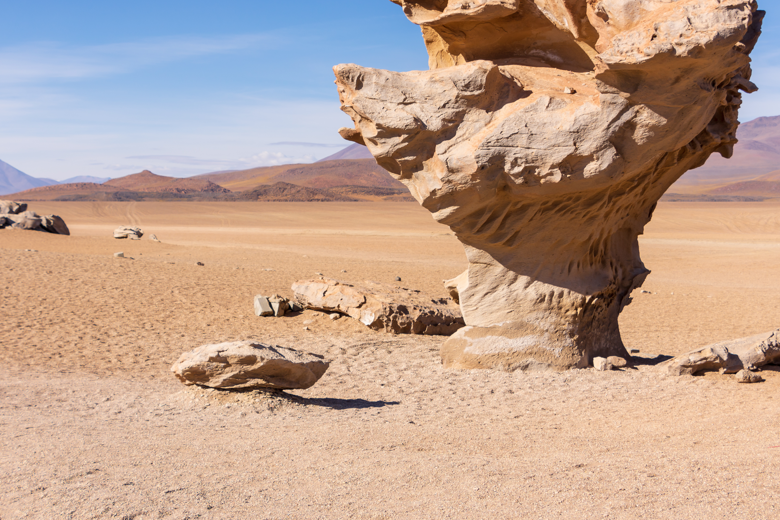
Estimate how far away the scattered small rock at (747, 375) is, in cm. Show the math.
Endpoints: (735, 376), (761, 376)
Real span ≈ 29.2 cm
Span in the image = 761 - 735 = 26 px
Focal length ≈ 680 px
Depth = focal length · real span / span in the image = 680 · 29.2 / 26 = 763.7 cm
